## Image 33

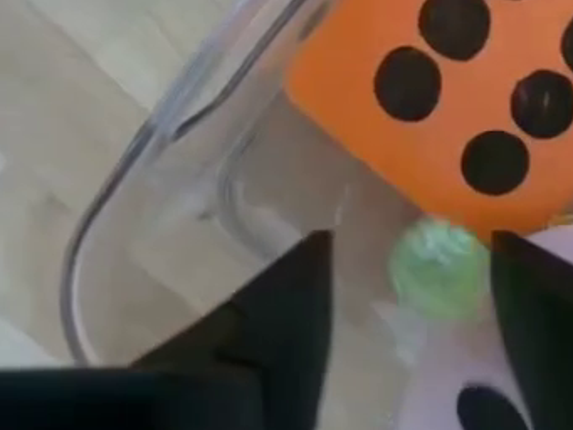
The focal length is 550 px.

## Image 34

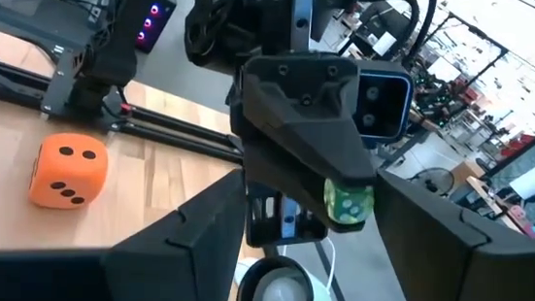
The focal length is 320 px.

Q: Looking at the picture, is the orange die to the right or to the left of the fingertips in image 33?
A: right
